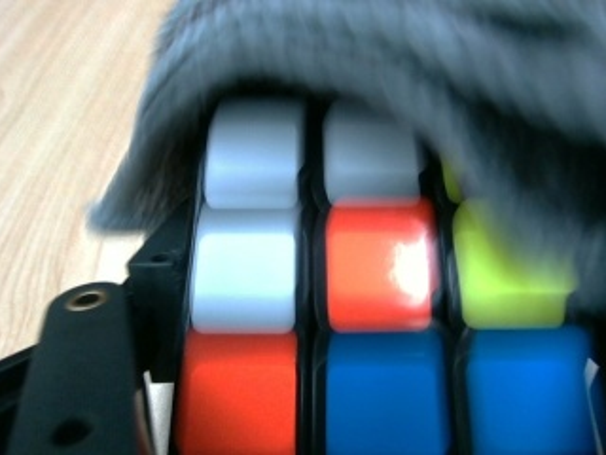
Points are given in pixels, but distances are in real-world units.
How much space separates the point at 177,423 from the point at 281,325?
23mm

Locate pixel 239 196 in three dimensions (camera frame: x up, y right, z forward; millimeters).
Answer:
(5, -11, 72)

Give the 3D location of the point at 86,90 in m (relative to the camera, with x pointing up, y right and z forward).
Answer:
(0.076, -0.119, 0.233)

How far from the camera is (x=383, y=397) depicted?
6.5cm

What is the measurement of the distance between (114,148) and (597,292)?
210 millimetres

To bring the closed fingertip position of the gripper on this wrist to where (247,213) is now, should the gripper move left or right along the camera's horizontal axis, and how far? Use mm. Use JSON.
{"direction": "left", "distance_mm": 26}

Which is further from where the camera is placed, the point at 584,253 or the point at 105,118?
the point at 105,118

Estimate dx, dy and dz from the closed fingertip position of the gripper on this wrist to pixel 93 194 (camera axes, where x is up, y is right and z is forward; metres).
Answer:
(0.018, -0.115, 0.089)

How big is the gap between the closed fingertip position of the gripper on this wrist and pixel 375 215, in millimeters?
41

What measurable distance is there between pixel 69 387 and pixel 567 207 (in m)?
0.077

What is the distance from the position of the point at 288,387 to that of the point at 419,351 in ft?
0.072

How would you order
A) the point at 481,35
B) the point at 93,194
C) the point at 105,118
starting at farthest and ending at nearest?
1. the point at 105,118
2. the point at 93,194
3. the point at 481,35

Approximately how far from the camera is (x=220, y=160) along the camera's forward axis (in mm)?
72

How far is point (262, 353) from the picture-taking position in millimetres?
68

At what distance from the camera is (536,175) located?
63 millimetres

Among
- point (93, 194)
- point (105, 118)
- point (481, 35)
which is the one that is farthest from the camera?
point (105, 118)

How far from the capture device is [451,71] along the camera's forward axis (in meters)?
0.063

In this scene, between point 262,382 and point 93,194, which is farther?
point 93,194

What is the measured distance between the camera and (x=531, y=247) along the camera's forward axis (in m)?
0.064

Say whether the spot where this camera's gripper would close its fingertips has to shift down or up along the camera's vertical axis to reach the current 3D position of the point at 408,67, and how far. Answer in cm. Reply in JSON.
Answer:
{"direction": "up", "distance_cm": 2.8}

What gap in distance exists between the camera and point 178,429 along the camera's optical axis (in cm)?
6.7

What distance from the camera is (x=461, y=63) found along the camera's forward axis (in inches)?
2.45

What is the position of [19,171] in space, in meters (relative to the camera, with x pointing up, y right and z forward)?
(0.028, -0.142, 0.214)

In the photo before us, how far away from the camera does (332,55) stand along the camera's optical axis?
0.067 meters

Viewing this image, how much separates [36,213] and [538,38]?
0.214m

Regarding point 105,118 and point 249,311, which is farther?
point 105,118

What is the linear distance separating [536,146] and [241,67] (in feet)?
0.164
